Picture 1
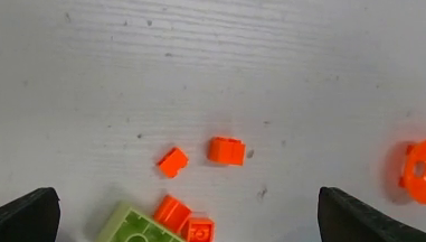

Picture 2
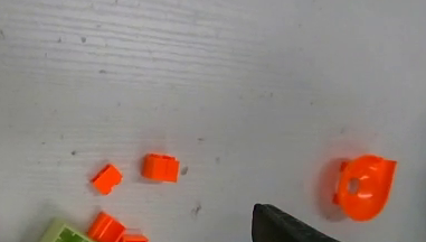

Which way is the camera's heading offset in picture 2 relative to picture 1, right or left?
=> right
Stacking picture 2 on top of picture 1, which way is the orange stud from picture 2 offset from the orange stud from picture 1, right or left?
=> left
